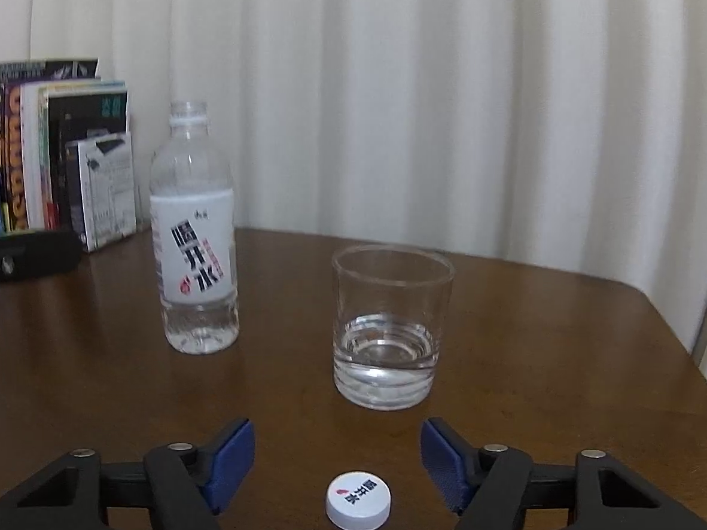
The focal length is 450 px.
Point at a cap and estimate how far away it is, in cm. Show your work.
Position in the image: (359, 499)
Edges: (325, 502), (392, 502)
Size in pixels = 392 - 325 = 67 px
Physical size ≈ 2.9 cm
Depth = focal length × physical size / size in pixels = 450 × 2.9 / 67 = 19.5 cm
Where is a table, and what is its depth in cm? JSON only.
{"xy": [581, 361], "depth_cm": 32.3}
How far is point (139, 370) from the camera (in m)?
0.293
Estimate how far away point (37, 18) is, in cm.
61.7
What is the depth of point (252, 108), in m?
0.595
